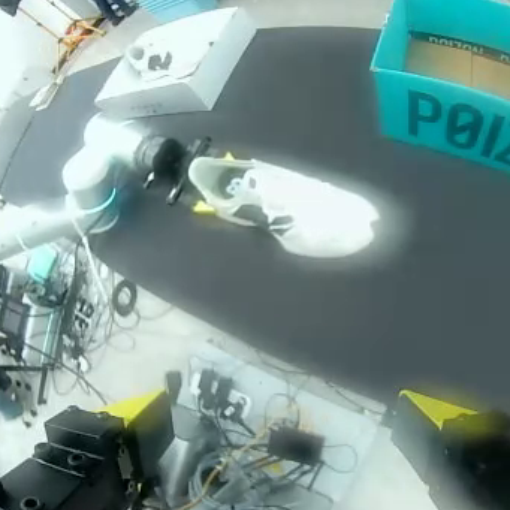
[request] I need the width of the shoe at pixel column 316, row 219.
Options: 0.146 m | 0.097 m
[reply] 0.097 m
[request] Where along the depth axis is the shoe at pixel column 316, row 219, counting from the camera?
Options: 0.744 m | 0.421 m | 1.314 m | 2.319 m
[reply] 0.421 m
